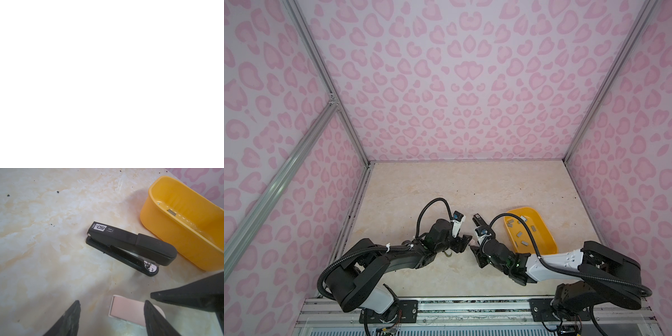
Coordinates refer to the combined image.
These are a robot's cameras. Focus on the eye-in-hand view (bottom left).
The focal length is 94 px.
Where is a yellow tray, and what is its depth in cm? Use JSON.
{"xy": [169, 237], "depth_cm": 20.9}
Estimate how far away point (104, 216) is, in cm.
22.5
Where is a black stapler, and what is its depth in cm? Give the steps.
Pixel: (130, 246)
Opposite edges: (89, 228), (168, 264)
Apparent size = √((168 - 89)² + (264 - 228)²) = 87 px
Actual size ≈ 13.9 cm
Depth = focal length · actual size / apparent size = 94 · 13.9 / 87 = 15.0 cm
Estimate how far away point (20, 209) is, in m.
0.180
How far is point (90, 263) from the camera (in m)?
0.167
